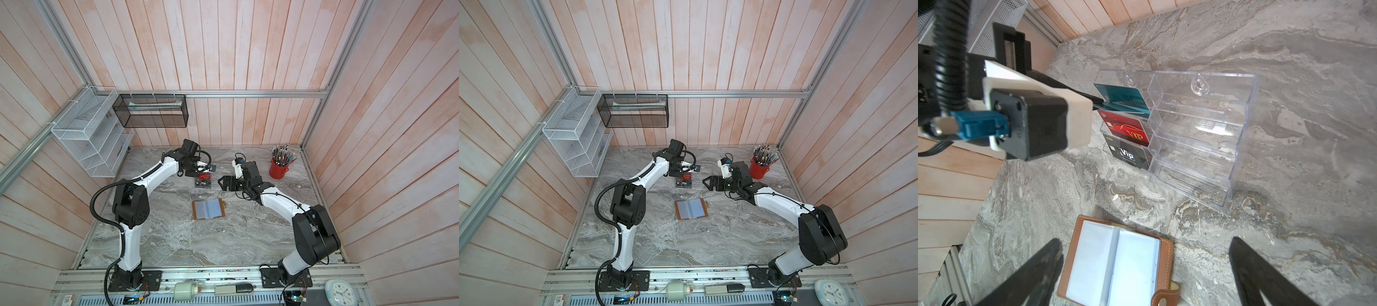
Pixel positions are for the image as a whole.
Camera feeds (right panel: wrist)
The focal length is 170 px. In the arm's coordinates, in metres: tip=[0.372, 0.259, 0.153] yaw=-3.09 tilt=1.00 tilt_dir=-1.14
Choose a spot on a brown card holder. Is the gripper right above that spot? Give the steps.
Brown card holder: at (1166, 257)
Where the gripper would land: (1201, 239)
Offset right in the image ≈ -0.043 m
Offset up in the image ≈ -0.018 m
Image right, in the arm's axes = (cos(yaw), sin(yaw)) = (cos(-3.09), sin(-3.09)) = (-0.999, -0.052)
Image up, in the arm's axes = (-sin(yaw), cos(yaw)) = (0.052, -0.999)
Move = offset right * image right + offset up * image up = -0.043 * (-0.999, -0.052) + (-0.018) * (0.052, -0.999) = (0.042, 0.020) m
New position = tip + move = (0.372, 0.259) + (0.042, 0.020) = (0.414, 0.279) m
Length of the move = sqrt(0.042^2 + 0.020^2) = 0.047 m
Lined up (within 0.02 m)? 0.047 >= 0.02, so no
